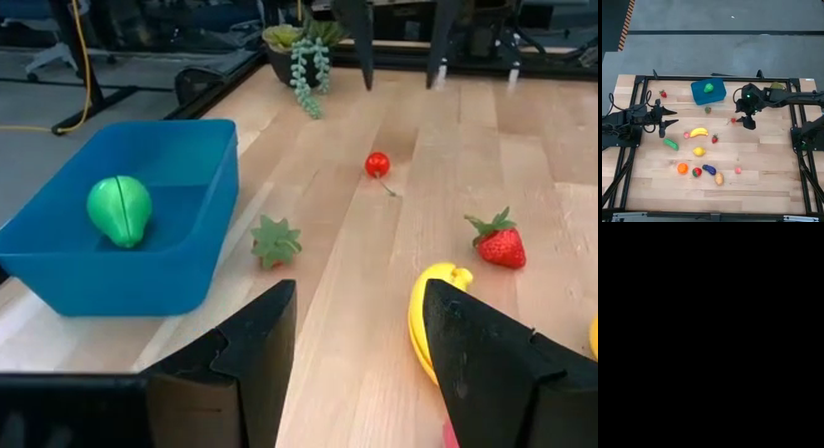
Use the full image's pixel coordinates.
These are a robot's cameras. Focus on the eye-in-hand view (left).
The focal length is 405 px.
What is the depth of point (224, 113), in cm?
55.1
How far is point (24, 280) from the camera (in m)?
0.247
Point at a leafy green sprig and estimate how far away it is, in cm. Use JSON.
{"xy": [304, 56], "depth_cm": 56.4}
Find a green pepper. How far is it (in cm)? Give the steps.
Pixel: (118, 207)
Endpoints: (96, 183), (144, 230)
Span in pixels = sqrt((144 - 96)^2 + (230 - 183)^2) = 67 px
Real span ≈ 5.2 cm
Depth = focal length * real span / span in pixels = 405 * 5.2 / 67 = 31.4 cm
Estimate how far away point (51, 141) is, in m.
2.347
